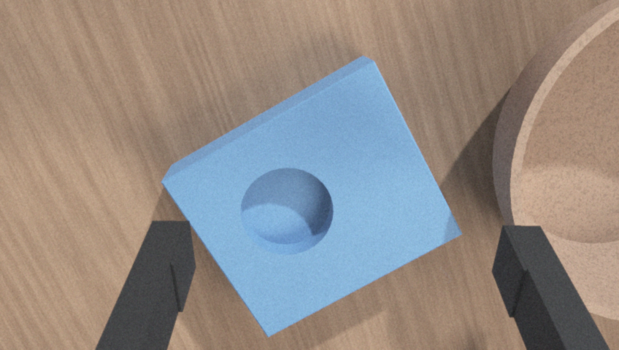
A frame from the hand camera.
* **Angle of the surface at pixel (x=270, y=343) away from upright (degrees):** 90
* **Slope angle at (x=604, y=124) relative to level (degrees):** 0
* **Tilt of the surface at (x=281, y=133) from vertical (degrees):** 90
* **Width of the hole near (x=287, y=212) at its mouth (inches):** 1.0
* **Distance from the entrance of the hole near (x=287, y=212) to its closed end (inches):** 0.3
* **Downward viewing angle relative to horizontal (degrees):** 73
